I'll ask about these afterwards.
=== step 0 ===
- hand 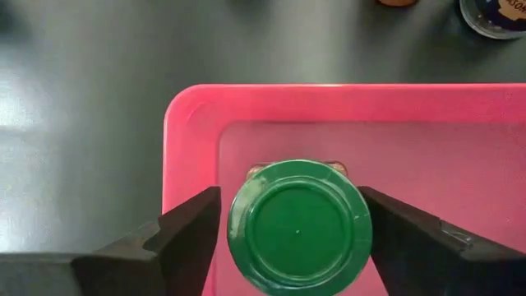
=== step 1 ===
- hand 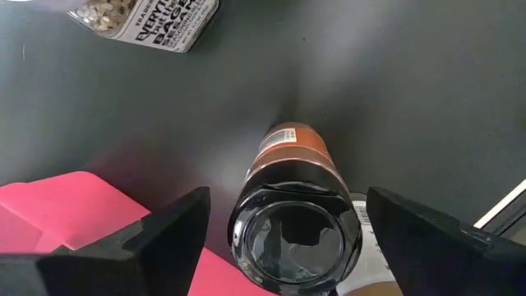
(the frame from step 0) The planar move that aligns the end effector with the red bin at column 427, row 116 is 9.5 centimetres to the right and 1.8 centimetres up.
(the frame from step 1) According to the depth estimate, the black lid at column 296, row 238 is 8.4 centimetres from the camera.
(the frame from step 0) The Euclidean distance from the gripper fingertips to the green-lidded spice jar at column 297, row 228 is 2.9 centimetres.
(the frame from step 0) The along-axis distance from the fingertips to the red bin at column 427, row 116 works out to 7.2 centimetres.
